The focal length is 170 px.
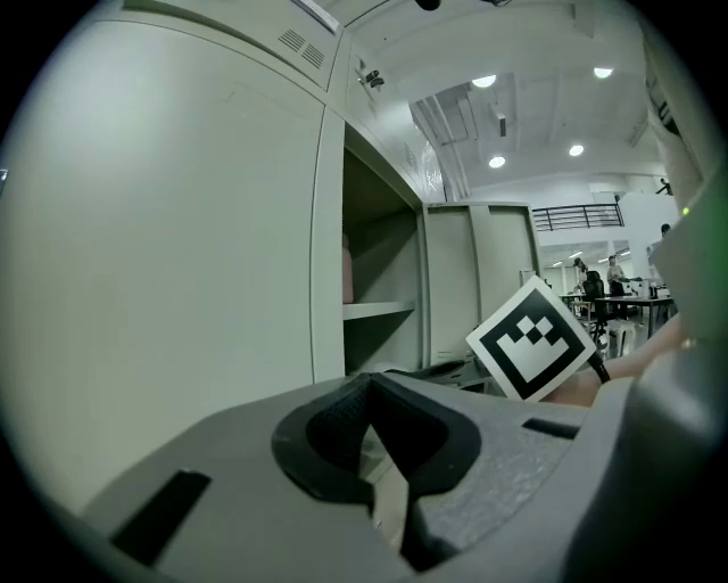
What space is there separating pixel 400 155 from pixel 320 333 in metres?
0.33

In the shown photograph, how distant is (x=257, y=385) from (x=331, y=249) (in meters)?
0.10

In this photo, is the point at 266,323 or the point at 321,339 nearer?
the point at 266,323

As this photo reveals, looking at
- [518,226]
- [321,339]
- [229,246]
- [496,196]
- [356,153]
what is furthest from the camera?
[496,196]

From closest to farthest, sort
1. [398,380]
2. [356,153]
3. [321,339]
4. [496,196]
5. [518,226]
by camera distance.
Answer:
[398,380], [321,339], [356,153], [518,226], [496,196]

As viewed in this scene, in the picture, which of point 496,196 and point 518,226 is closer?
point 518,226

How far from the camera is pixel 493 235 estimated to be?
304 mm

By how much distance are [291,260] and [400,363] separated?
1.330ft

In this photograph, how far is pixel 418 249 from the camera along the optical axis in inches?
15.45

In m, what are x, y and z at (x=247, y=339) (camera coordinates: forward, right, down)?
(0.079, -0.062, 0.026)

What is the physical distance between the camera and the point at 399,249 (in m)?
0.42

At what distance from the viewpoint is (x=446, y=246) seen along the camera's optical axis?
13.33 inches

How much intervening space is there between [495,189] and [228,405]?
647.6 cm

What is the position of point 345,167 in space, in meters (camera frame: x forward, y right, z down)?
(0.241, -0.033, -0.199)

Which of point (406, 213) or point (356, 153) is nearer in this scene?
point (356, 153)

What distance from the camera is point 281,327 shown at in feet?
0.31

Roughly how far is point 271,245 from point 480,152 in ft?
18.45

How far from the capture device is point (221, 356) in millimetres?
67

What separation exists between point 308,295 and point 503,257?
1.263 ft

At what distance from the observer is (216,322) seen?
0.07 m

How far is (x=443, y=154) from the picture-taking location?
3441mm

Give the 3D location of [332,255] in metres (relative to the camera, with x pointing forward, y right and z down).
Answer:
(0.130, -0.025, -0.028)

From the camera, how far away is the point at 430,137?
283.5cm
